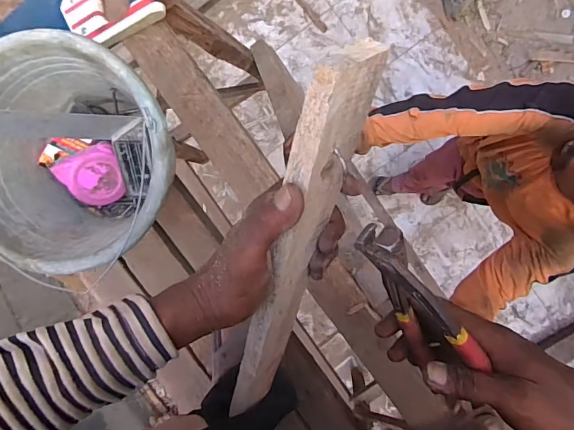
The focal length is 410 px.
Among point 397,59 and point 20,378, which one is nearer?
point 20,378

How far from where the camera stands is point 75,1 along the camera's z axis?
547mm

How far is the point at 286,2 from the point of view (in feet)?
6.389

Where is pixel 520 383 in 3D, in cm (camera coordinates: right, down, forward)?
(15.5, 11.1, 26.4)

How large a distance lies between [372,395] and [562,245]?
1.816ft

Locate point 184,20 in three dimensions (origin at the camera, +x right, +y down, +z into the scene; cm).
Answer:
(-18.5, -35.2, 75.2)

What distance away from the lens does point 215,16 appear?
197.3cm

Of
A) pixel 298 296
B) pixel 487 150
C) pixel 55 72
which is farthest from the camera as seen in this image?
pixel 487 150

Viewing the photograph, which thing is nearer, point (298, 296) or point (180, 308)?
point (180, 308)

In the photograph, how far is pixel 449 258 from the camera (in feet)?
6.319

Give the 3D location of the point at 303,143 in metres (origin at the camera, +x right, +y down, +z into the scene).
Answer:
(0.010, -0.040, 0.231)

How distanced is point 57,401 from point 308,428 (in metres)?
0.421

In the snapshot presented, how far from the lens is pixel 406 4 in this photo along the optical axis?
187.4 centimetres

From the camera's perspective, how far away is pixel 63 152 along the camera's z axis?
0.541m

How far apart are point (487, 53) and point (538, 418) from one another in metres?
1.991

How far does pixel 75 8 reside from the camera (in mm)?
548

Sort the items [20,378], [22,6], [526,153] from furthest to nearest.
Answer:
[526,153]
[22,6]
[20,378]

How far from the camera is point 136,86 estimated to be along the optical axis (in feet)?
1.378

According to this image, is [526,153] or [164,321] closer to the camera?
[164,321]

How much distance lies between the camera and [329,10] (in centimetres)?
193.7

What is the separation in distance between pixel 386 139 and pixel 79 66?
0.495 meters

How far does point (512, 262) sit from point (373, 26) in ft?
4.720

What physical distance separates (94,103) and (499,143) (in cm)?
89.9
